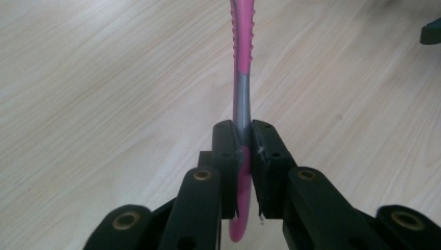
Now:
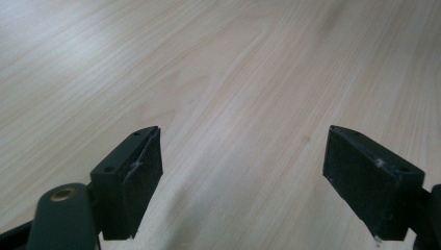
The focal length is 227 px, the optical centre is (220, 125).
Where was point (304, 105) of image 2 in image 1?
[341, 89]
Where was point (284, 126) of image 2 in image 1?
[324, 104]
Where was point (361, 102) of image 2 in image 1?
[388, 92]
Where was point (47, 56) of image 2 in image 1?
[134, 21]
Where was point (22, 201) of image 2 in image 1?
[133, 136]
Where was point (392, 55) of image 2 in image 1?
[424, 53]
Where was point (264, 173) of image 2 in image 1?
[305, 138]
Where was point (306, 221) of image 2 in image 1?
[331, 174]
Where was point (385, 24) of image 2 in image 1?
[426, 22]
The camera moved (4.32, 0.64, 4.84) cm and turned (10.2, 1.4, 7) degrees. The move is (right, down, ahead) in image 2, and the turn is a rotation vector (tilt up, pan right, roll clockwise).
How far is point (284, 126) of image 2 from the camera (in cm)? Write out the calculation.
In image 1: (324, 104)
Lens distortion: small
Corrected for the turn = (324, 104) rotated by (-10.2, -1.4, -7) degrees = (316, 132)
Parallax in x = 316 - 284 = 32 px
Pixels from centre = 316 - 220 = 96 px
Depth = (focal length * move right - pixels from centre * move ahead) / parallax = (227 * 4.32 - 96 * 4.84) / 32 = (980.64 - 464.64) / 32 = 516 / 32 = 16.1 cm
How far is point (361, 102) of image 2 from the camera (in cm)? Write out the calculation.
In image 1: (388, 92)
Lens distortion: small
Corrected for the turn = (388, 92) rotated by (-10.2, -1.4, -7) degrees = (374, 114)
Parallax in x = 374 - 361 = 13 px
Pixels from centre = 374 - 220 = 154 px
Depth = (focal length * move right - pixels from centre * move ahead) / parallax = (227 * 4.32 - 154 * 4.84) / 13 = (980.64 - 745.36) / 13 = 235.28 / 13 = 18.1 cm
